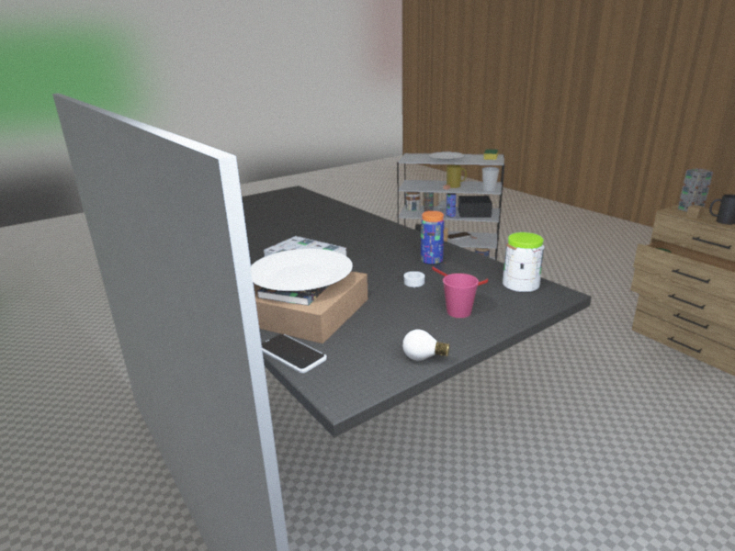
Question: Checking: how far is the point at x=516, y=282 from my camera right now?
Answer: around 1.24 m

Question: For my depth test, please say which of the cup at pixel x=459, y=296 and the jar at pixel x=432, y=237 is the farther object.
Answer: the jar

Question: The point at x=410, y=334 or the plate at pixel x=300, y=269: which one is nearer the camera?
Answer: the point at x=410, y=334

Question: If I'm looking through this camera, how far away is the point at x=483, y=386?
Answer: around 2.22 m

